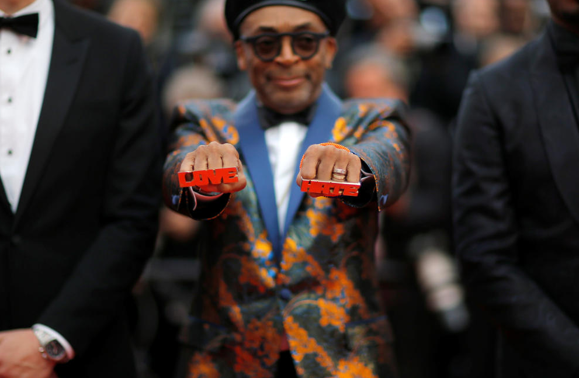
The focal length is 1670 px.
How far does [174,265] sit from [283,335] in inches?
178

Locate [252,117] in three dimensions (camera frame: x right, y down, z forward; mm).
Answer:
(-123, -239, 5593)

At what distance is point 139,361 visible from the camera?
31.0 ft

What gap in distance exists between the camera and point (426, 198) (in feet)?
32.4

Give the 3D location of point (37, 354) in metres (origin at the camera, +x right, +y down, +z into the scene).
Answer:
(-0.77, 0.51, 5.13)

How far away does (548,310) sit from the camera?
16.9 feet

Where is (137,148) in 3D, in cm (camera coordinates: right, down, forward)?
(-51, -14, 562)

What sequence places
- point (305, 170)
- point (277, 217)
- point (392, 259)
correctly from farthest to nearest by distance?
point (392, 259)
point (277, 217)
point (305, 170)

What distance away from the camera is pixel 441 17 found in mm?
12844

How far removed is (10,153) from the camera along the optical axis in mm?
5361

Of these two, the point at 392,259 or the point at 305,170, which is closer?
the point at 305,170

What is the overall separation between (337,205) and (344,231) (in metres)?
0.10

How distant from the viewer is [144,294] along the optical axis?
9611 millimetres

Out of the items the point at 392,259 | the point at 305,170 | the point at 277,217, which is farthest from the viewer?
the point at 392,259

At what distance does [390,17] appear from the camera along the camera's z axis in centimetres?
1174

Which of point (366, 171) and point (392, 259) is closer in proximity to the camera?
point (366, 171)

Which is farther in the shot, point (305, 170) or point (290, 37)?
point (290, 37)

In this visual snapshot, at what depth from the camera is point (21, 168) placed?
536cm

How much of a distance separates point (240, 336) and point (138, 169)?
751 mm

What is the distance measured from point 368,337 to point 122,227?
0.90m

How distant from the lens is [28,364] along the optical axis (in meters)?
5.09

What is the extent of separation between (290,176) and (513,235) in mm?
752

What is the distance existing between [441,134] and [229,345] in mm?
5352
